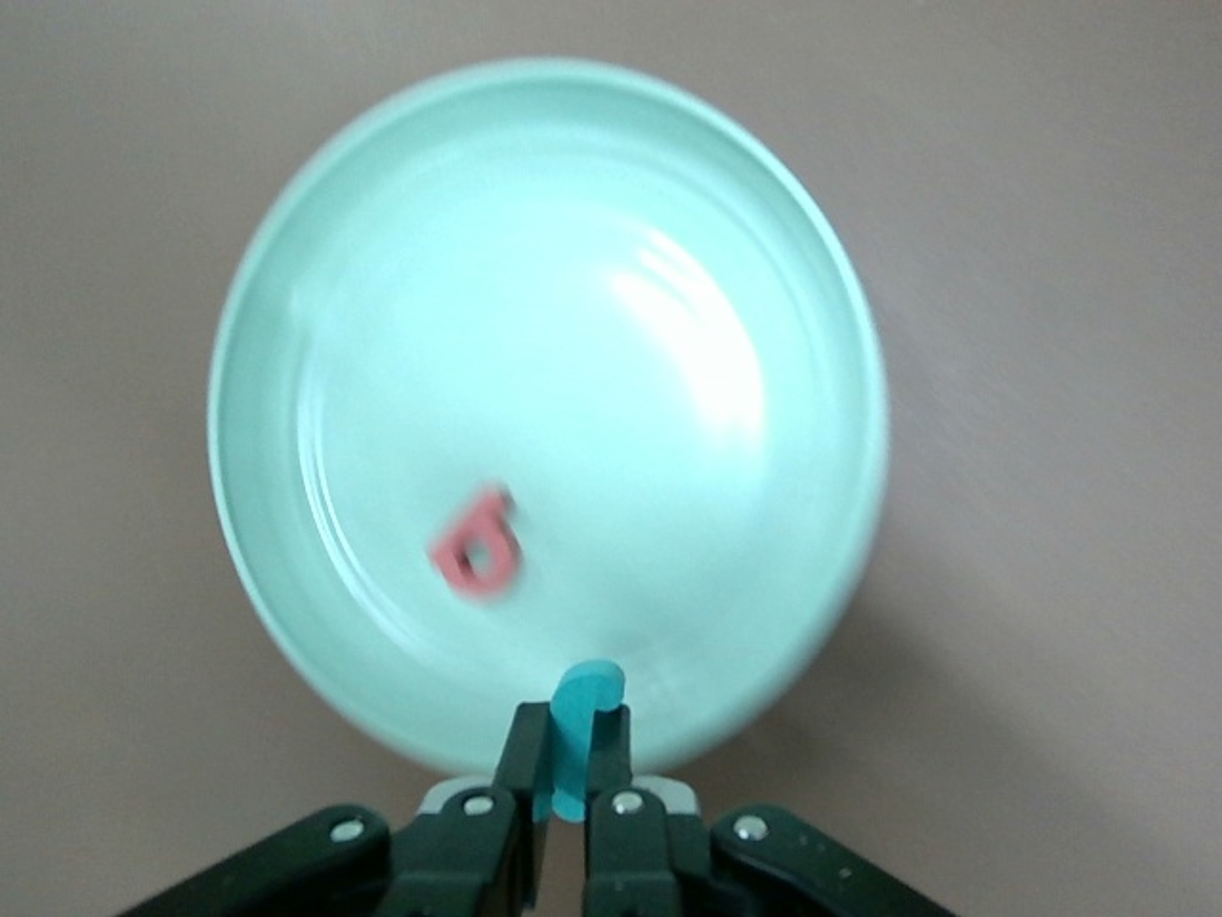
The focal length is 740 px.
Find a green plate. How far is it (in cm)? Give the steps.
Location: (764, 230)
Endpoints: (209, 416), (886, 416)
Span in the image = 886 - 209 = 677 px
True span: about 19.4 cm
Distance = focal length * true span / span in the image = 740 * 19.4 / 677 = 21.2 cm
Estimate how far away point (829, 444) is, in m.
0.190
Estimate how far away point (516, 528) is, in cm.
22.1
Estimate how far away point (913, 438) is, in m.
0.201
